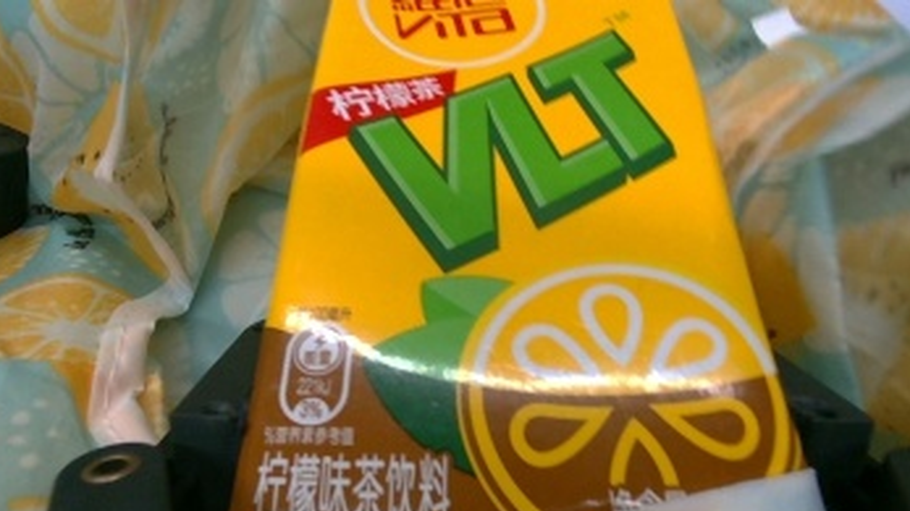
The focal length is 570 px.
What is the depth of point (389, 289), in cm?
6.6
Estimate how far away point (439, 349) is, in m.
0.063
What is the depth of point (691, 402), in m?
0.061
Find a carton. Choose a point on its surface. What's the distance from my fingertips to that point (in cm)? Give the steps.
Where the fingertips would meet: pixel (482, 347), depth ≈ 11.2 cm
Carton: pixel (512, 263), depth ≈ 6.7 cm
Forward = object depth - fingertip depth = 6.7 - 11.2 = -4.5 cm
Right of the fingertips ≈ 0.0 cm
Down from the fingertips ≈ -1.2 cm
Distance = sqrt(forward^2 + right^2 + down^2) = sqrt((-4.5)^2 + 0.0^2 + (-1.2)^2) = 4.7 cm
